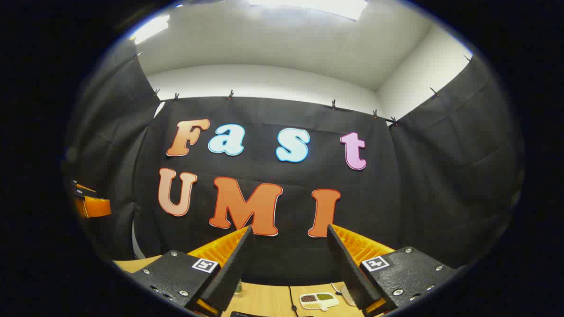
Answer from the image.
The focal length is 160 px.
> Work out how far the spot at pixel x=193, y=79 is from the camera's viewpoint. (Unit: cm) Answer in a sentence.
The spot at pixel x=193, y=79 sits 158.0 cm from the camera.
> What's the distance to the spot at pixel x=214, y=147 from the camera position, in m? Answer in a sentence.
The camera is separated from the spot at pixel x=214, y=147 by 0.774 m.
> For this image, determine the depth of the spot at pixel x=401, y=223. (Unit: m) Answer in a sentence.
Looking through the camera, the spot at pixel x=401, y=223 is about 0.655 m away.
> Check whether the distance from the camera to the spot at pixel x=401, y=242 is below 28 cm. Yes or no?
No
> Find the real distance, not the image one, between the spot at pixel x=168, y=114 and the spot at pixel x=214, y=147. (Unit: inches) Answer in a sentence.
A string stretched from the spot at pixel x=168, y=114 to the spot at pixel x=214, y=147 would measure 23.3 in.
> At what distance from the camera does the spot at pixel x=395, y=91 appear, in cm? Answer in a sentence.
The spot at pixel x=395, y=91 sits 154.3 cm from the camera.
